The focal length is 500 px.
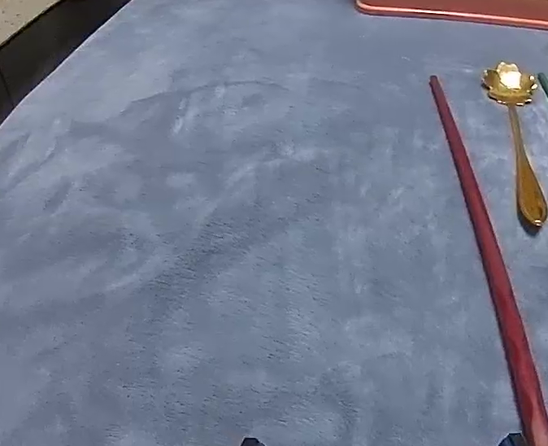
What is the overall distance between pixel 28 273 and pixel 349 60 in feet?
0.659

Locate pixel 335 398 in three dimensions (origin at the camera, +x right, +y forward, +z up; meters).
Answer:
(0.017, 0.139, -0.051)

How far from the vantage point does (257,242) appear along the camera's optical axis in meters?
0.186

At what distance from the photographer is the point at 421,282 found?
0.535ft

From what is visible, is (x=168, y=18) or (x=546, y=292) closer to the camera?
(x=546, y=292)

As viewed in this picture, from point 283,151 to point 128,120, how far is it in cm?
9.9

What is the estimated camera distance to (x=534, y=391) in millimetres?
125

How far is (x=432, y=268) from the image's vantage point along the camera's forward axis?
16.7 cm

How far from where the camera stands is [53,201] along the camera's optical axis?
22.7 cm

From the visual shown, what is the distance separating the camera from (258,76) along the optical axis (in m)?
0.276

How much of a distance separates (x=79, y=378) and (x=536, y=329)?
0.155m

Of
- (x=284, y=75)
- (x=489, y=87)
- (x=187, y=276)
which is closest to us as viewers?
(x=187, y=276)

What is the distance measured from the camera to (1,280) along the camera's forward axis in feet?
0.647

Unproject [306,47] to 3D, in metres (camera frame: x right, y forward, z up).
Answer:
(0.016, 0.296, 0.108)

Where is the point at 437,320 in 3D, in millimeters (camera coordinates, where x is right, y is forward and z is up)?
(52, 152, -31)

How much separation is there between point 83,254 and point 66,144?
9.4cm

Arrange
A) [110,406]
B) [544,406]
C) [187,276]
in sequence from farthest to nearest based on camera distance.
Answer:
[187,276]
[110,406]
[544,406]

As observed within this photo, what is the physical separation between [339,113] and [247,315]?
0.119 metres

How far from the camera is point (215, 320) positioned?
165 millimetres

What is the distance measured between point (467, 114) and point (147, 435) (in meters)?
0.199

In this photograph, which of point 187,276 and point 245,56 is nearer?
point 187,276

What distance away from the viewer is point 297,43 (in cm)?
30.2

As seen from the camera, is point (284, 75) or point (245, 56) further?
point (245, 56)
